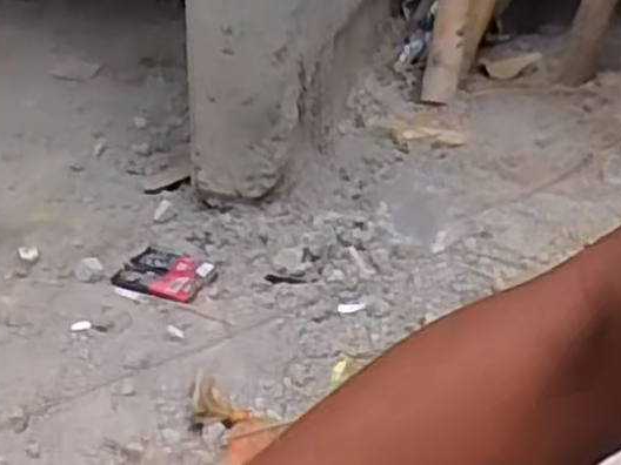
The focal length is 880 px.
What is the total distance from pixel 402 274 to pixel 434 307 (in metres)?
0.074

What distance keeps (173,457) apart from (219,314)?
0.254 meters

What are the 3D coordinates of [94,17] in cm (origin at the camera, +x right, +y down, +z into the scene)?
(-63.8, -63.8, 259.7)

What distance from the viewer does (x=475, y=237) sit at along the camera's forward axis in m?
1.142

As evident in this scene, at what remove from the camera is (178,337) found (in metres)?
0.905

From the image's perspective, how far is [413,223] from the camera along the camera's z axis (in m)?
1.137

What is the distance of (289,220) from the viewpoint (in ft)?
3.752

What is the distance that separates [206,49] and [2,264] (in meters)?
0.353

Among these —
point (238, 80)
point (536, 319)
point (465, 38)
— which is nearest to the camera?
point (536, 319)

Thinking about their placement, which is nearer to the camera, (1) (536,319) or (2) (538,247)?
(1) (536,319)

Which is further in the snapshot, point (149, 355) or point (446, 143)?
point (446, 143)

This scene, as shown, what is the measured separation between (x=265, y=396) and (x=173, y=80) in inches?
44.44

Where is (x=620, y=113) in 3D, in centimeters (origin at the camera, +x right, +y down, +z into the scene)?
(56.9, -21.9, 163.7)

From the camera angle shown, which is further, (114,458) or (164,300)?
(164,300)

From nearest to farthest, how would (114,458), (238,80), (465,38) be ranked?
(114,458)
(238,80)
(465,38)

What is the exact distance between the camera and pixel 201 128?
44.04 inches

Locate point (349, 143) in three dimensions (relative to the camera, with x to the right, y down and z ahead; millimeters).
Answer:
(64, -144, 1431)

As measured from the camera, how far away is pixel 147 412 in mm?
778

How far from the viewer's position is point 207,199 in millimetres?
1158

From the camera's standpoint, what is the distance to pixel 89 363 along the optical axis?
85.3cm

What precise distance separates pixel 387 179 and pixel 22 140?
2.159 feet

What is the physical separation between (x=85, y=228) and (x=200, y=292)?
8.72 inches

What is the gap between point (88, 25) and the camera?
99.87 inches
